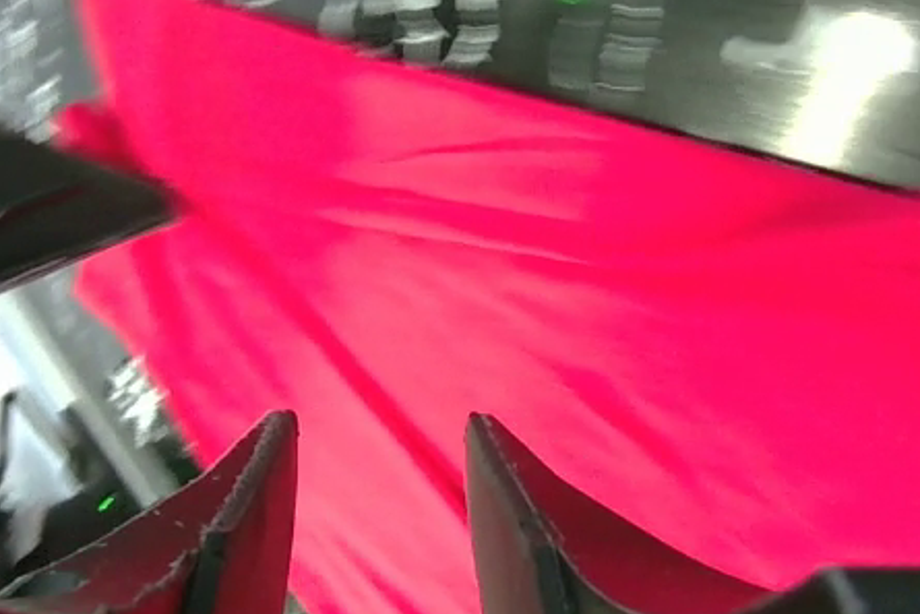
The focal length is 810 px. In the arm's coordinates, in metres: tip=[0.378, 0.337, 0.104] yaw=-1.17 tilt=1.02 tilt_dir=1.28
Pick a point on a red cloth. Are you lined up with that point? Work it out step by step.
Red cloth: pixel (774, 360)
Going straight down, the gripper lands at: (660, 330)
Offset right in the picture ≈ 0.029 m
Offset up in the picture ≈ 0.000 m
Picture right, in the arm's axes = (cos(yaw), sin(yaw)) = (cos(-1.17), sin(-1.17)) = (0.390, -0.921)
Picture up, in the arm's axes = (-sin(yaw), cos(yaw)) = (0.921, 0.390)
Move = offset right × picture right + offset up × picture up = 0.029 × (0.390, -0.921) + 0.000 × (0.921, 0.390) = (0.011, -0.027) m
Target = tip + move = (0.378, 0.337) + (0.011, -0.027) = (0.389, 0.310) m
Length of the move = √(0.011² + (-0.027)²) = 0.029 m
Lined up (within 0.02 m)? 0.029 ≥ 0.02, so no
